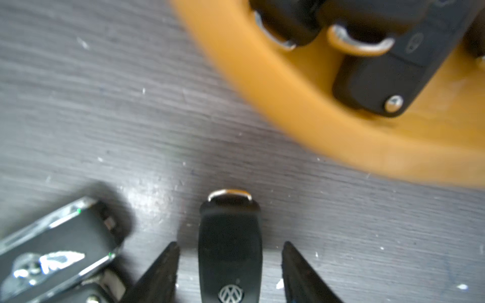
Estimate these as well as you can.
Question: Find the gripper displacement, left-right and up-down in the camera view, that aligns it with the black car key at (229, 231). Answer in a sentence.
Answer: Depth aside, aligning with the black car key at (229, 231) needs a move of 0.003 meters left and 0.021 meters up.

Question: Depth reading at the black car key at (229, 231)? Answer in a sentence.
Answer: Along the camera's viewing axis, the black car key at (229, 231) is 0.080 meters out.

